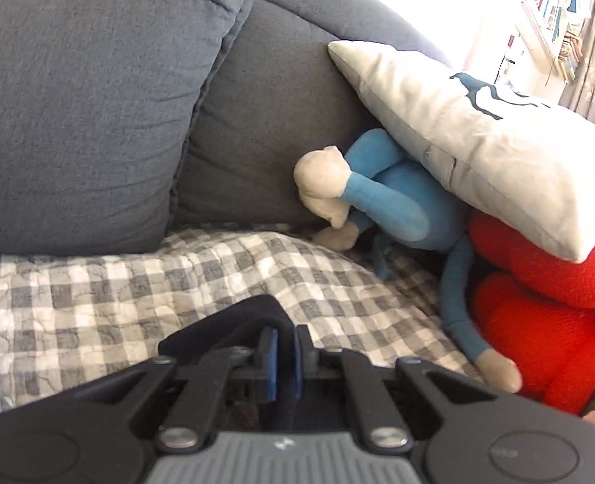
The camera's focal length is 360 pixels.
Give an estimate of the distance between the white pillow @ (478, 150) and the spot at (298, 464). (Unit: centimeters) Estimated: 31.5 centimeters.
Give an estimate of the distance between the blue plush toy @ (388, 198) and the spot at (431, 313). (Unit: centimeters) Estimated: 15.6 centimeters.
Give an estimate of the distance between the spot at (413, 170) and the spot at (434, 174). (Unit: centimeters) Estimated: 4.6 centimeters.
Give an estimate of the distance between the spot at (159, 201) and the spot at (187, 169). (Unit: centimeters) Estimated: 5.4 centimeters.
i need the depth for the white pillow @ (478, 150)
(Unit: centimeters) Depth: 29.0 centimeters.
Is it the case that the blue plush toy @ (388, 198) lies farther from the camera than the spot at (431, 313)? nope
